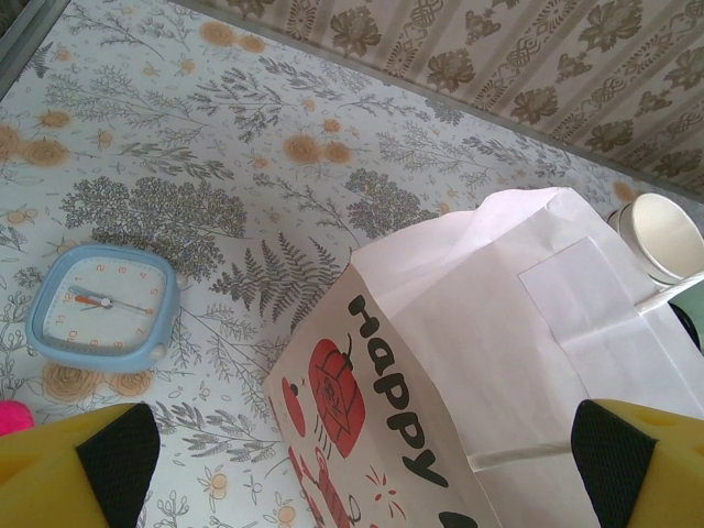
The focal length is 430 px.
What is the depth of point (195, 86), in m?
0.465
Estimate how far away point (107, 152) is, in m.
0.401
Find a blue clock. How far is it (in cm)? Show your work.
Pixel: (103, 310)
Edges: (94, 370), (113, 247)
Size in pixels = sqrt((113 - 94)**2 + (370 - 247)**2) = 124 px
Actual size ~ 9.3 cm
Distance = focal length * actual size / size in pixels = 430 * 9.3 / 124 = 32.3 cm
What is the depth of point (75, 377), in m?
0.320
